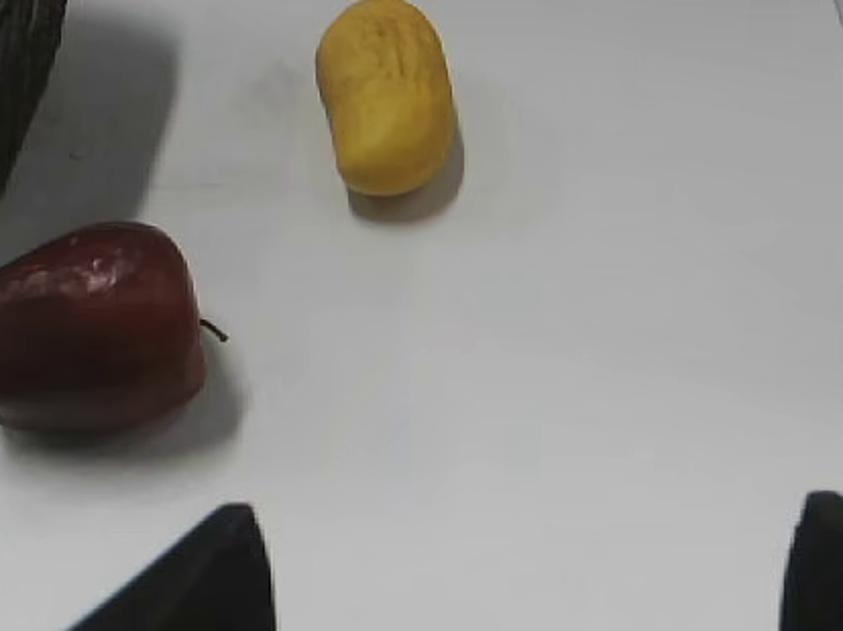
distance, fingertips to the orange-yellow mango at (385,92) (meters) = 0.39
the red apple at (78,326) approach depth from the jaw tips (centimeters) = 23
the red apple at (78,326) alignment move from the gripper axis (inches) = left: 6, down: 2
